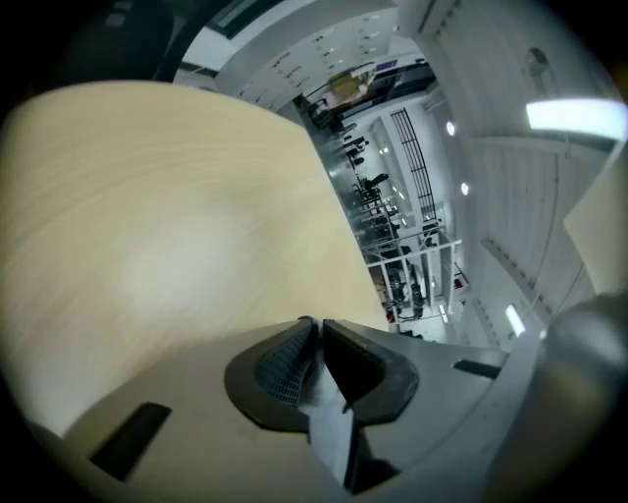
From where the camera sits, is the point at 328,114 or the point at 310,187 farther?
the point at 328,114

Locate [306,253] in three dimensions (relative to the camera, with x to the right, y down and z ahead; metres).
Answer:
(-0.018, 0.007, 0.235)

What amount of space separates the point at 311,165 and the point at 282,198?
8.47 inches

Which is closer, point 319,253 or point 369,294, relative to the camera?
point 319,253

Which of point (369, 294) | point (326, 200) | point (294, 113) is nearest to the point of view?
point (326, 200)

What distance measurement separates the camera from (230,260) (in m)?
0.12

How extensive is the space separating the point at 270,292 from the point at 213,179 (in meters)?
0.13

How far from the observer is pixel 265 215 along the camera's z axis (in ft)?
0.57

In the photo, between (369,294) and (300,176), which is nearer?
(300,176)

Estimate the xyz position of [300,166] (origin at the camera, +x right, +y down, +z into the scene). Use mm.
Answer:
(-37, -183, 301)

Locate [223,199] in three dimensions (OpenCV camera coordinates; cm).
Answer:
(-9.1, -4.8, 12.6)

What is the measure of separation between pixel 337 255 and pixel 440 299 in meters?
4.12

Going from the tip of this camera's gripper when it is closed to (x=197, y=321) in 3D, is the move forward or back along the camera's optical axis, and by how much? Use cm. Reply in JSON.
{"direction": "back", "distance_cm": 2.8}

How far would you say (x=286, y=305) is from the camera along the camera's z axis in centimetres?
16.5

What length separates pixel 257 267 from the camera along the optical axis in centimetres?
14.5

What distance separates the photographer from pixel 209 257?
0.10 metres

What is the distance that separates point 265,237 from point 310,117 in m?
3.71

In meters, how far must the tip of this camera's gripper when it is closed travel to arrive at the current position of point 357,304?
0.31

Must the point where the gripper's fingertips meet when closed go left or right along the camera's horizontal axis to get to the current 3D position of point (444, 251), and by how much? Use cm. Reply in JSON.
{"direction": "right", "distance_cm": 231.1}

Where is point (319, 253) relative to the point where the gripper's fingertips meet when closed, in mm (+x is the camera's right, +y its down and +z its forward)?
(-5, -45, 162)

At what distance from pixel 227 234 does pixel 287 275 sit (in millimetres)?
87

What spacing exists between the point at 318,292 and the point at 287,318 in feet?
0.27

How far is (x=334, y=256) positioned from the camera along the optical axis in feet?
1.09

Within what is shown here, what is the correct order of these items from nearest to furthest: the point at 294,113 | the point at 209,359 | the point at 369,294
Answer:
the point at 209,359, the point at 369,294, the point at 294,113

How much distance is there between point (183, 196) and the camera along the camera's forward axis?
0.298 feet

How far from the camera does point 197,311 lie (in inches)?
3.31

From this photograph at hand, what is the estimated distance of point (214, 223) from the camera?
114mm
